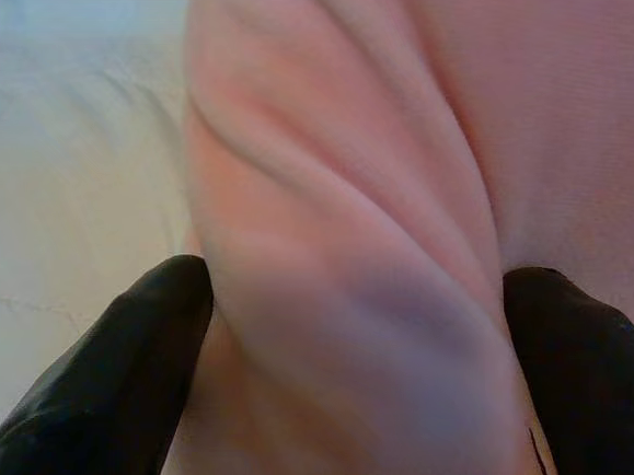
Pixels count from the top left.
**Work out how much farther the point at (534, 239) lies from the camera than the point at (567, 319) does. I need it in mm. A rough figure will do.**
20

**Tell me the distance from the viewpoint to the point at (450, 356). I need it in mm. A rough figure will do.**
67

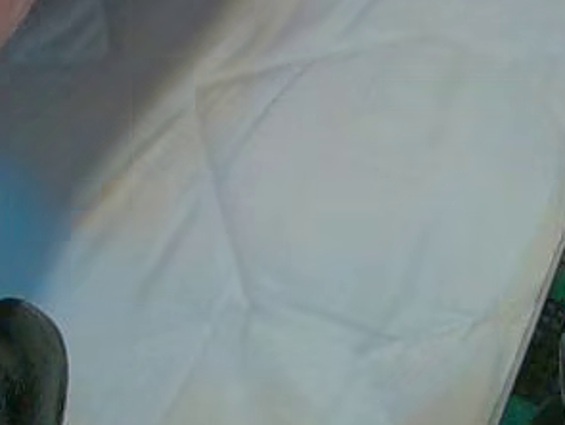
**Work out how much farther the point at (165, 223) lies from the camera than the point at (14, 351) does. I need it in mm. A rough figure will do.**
131

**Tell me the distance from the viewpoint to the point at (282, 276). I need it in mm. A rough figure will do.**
205

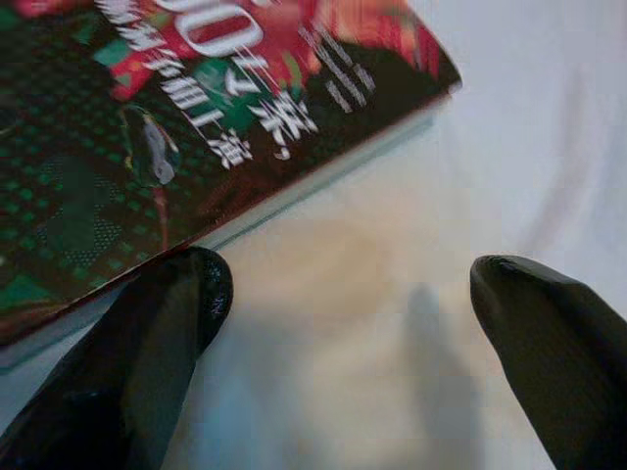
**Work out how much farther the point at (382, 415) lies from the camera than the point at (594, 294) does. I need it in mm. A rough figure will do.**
37

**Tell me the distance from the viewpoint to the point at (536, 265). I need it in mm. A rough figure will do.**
84

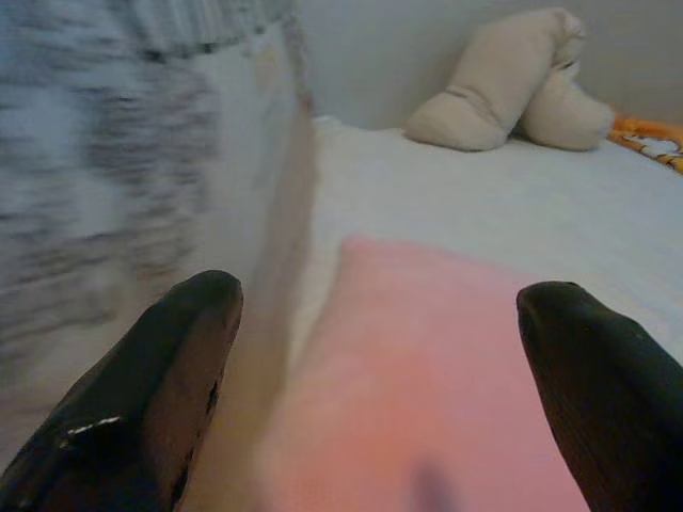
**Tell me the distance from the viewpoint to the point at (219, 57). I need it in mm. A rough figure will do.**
293

